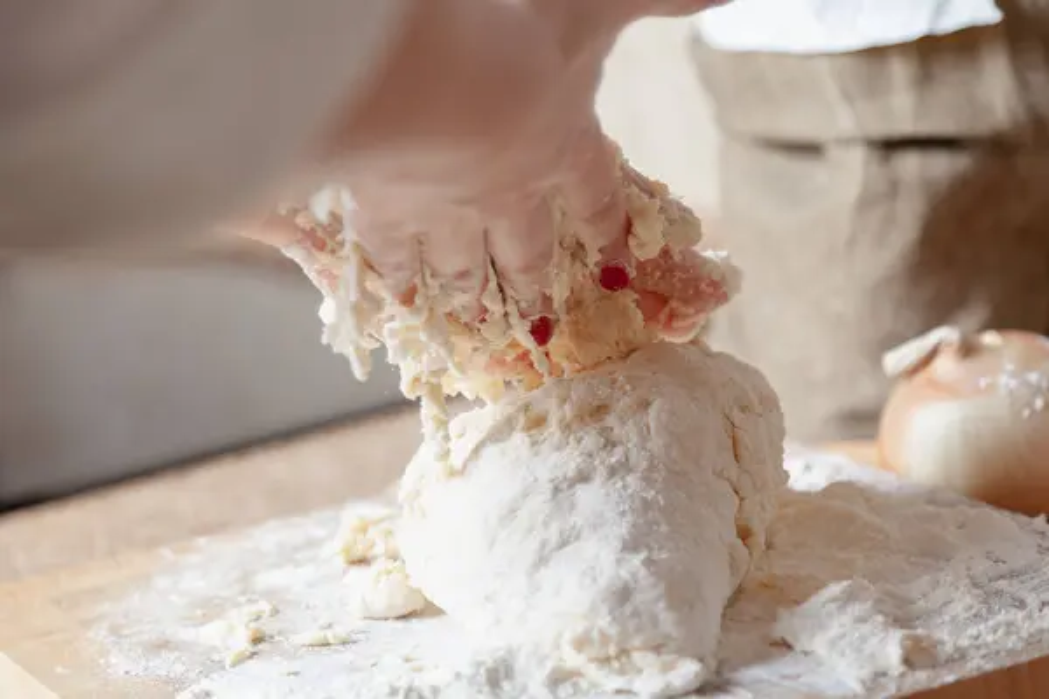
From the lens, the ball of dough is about 0.964 meters away.
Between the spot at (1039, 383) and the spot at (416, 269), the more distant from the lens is the spot at (1039, 383).
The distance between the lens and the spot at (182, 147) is 0.676 meters.
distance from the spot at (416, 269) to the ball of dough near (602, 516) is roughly 0.125 meters
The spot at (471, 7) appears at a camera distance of 0.839 meters.
